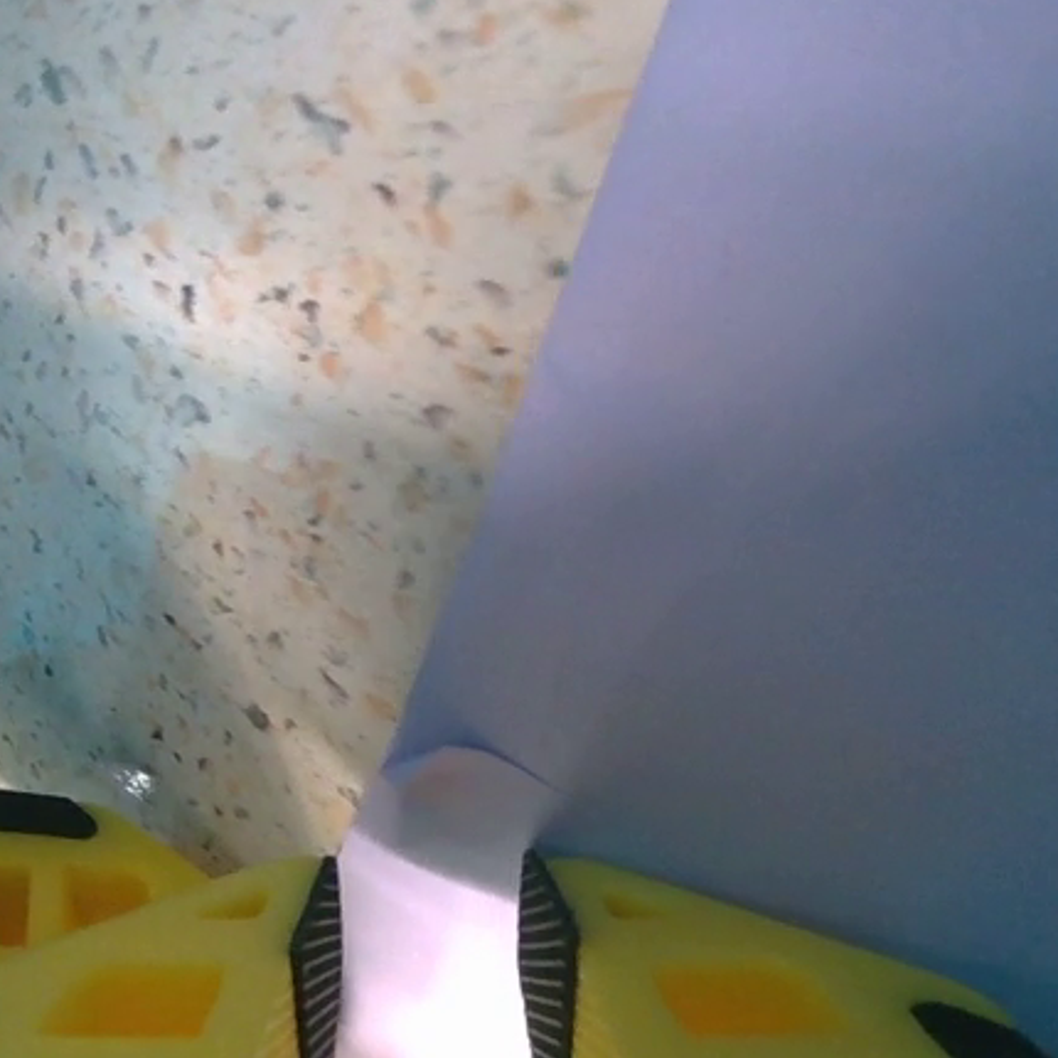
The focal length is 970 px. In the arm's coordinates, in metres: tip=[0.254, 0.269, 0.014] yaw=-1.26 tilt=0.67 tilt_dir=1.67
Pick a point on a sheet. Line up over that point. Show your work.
Sheet: at (859, 439)
Going straight down, the gripper lands at: (472, 870)
Error right in the image: about 0.031 m
Error up in the image: about 0.049 m
Image right, in the arm's axes = (cos(yaw), sin(yaw)) = (cos(-1.26), sin(-1.26)) = (0.306, -0.952)
Image up, in the arm's axes = (-sin(yaw), cos(yaw)) = (0.952, 0.306)
Move = error right * image right + error up * image up = 0.031 * (0.306, -0.952) + 0.049 * (0.952, 0.306) = (0.056, -0.015) m
Goal = tip + move = (0.254, 0.269) + (0.056, -0.015) = (0.310, 0.254) m
Length of the move = sqrt(0.056^2 + (-0.015)^2) = 0.058 m
Lined up already (within 0.02 m)? 0.058 >= 0.02, so no
